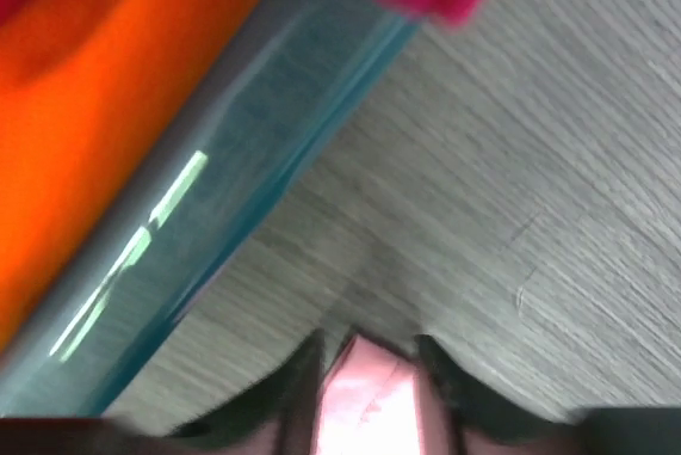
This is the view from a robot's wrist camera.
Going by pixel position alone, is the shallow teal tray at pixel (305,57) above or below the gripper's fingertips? above
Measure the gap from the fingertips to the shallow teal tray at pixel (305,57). 107 millimeters
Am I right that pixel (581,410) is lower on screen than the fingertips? yes
